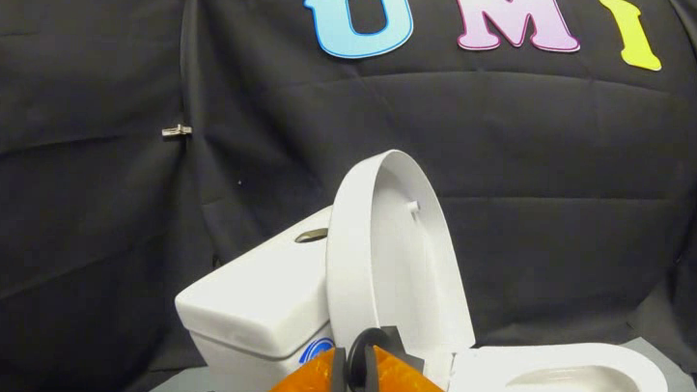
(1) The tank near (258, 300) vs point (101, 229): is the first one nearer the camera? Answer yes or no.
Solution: Yes.
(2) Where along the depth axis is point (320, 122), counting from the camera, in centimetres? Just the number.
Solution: 86.4
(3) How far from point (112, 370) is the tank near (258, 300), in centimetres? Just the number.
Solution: 107.8
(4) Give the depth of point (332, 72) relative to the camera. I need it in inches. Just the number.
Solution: 32.6
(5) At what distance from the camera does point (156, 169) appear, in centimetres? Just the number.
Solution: 89.9
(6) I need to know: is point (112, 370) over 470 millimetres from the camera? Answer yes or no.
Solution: Yes.
